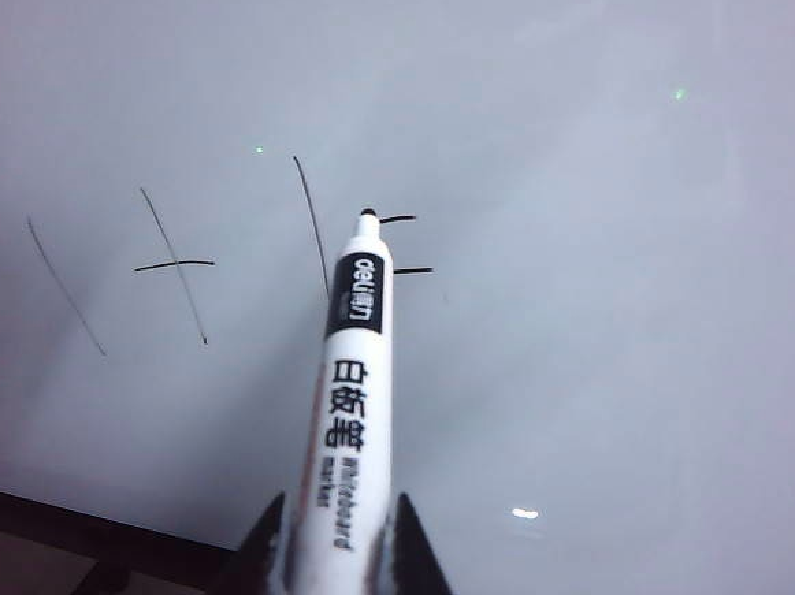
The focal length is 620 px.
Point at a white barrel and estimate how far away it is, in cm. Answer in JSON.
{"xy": [334, 553], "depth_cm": 8.2}
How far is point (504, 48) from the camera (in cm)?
22.5
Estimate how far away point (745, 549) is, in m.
0.325
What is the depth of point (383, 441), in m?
0.111
